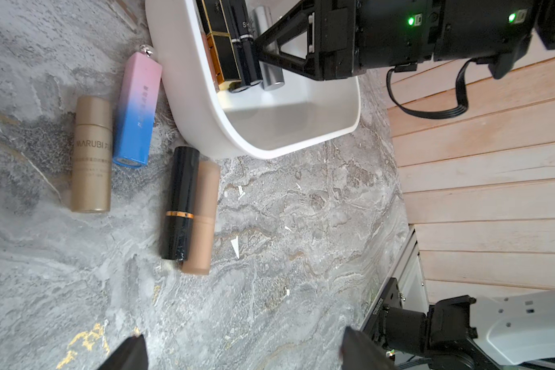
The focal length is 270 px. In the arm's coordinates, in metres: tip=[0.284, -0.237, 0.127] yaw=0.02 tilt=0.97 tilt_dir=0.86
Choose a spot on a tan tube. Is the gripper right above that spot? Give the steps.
Tan tube: at (195, 266)
Going straight down, the gripper lands at: (121, 300)
Error right in the image ≈ 0.045 m
Error up in the image ≈ 0.018 m
Image right, in the arm's axes = (cos(yaw), sin(yaw)) = (cos(0.02), sin(0.02)) = (1.000, 0.020)
Image up, in the arm's axes = (-sin(yaw), cos(yaw)) = (-0.020, 1.000)
Move = error right * image right + error up * image up = 0.045 * (1.000, 0.020) + 0.018 * (-0.020, 1.000) = (0.045, 0.019) m
Target = tip + move = (0.284, -0.237) + (0.045, 0.019) = (0.329, -0.218) m
Distance to move = sqrt(0.045^2 + 0.019^2) = 0.049 m
Lined up (within 0.02 m)? 0.049 >= 0.02, so no
